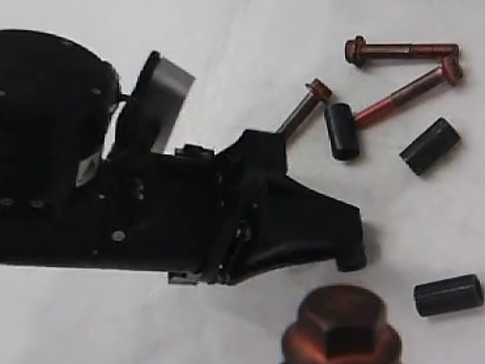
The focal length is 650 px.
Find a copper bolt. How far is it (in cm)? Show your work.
Position in the image: (451, 73)
Edges: (359, 129), (459, 66)
Span in pixels = √((459 − 359)² + (129 − 66)²) = 118 px
Real span ≈ 7.3 cm
Depth = focal length × real span / span in pixels = 650 × 7.3 / 118 = 40.2 cm
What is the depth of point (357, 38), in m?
0.414
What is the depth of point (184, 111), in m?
0.482
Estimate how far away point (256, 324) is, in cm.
40.5
